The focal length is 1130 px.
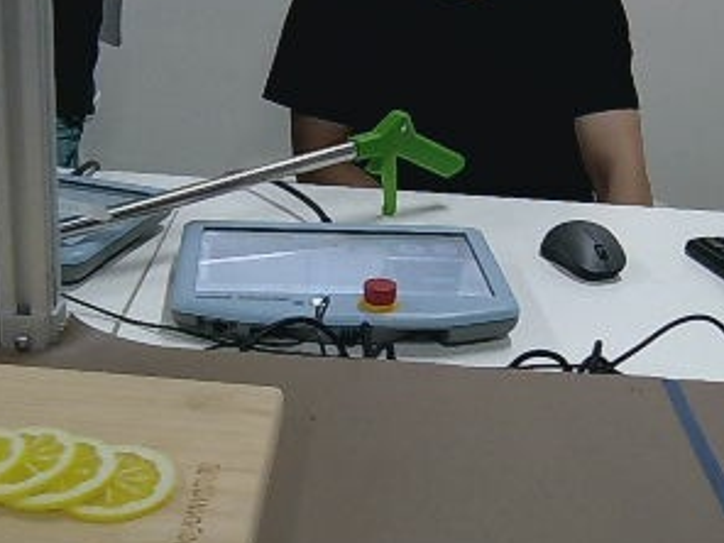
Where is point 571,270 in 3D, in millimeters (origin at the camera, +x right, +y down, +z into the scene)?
(212, -1, 1145)

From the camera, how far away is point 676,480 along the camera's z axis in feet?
1.911

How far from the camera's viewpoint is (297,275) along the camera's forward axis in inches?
40.08

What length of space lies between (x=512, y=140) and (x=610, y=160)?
14.0 centimetres

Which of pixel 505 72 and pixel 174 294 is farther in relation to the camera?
pixel 505 72

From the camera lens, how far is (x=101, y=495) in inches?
19.56

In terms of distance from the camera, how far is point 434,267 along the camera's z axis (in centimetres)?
105.7

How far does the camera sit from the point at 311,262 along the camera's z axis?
41.16 inches

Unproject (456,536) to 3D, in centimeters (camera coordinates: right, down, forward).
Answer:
(4.4, 12.4, 52.1)

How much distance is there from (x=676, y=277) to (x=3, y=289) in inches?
28.94

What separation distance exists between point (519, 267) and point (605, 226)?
0.187m

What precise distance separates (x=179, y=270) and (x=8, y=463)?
1.684ft

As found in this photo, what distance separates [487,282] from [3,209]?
504 mm

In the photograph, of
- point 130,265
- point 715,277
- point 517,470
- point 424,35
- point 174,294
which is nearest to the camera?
point 517,470

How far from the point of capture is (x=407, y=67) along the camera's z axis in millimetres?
1559

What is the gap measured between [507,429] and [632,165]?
964 millimetres

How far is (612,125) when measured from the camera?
152.9cm

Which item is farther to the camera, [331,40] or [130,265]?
[331,40]

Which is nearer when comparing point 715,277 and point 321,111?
point 715,277

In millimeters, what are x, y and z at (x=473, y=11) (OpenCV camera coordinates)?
(151, -352, 1542)

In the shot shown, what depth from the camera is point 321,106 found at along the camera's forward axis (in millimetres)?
1600

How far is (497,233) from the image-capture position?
4.103 feet

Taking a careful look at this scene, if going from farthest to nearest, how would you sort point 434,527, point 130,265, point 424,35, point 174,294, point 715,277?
point 424,35
point 715,277
point 130,265
point 174,294
point 434,527
